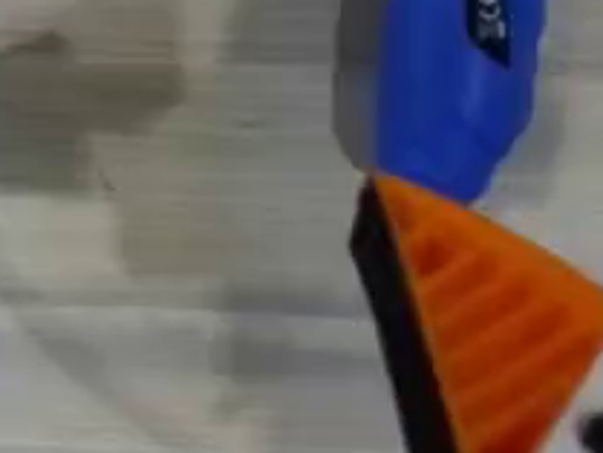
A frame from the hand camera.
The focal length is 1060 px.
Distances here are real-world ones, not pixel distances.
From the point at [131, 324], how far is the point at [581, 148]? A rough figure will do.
Roughly 163 mm.
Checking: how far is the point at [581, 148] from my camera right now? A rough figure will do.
Roughly 376 mm.
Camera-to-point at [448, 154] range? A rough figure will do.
Roughly 326 mm.
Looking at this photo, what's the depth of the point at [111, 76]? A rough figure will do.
Roughly 345 mm.
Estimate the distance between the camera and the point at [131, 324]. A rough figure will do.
Roughly 372 mm.
